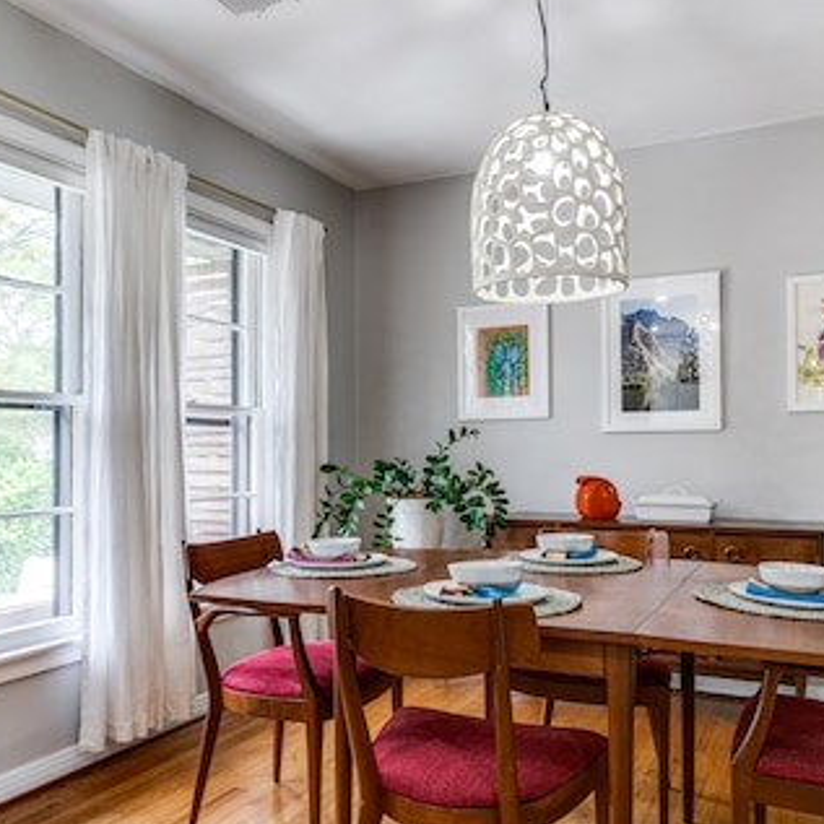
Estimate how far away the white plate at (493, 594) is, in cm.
183.3
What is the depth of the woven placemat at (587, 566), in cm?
227.0
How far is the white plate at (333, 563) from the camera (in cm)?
231.6
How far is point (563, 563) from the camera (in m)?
2.34
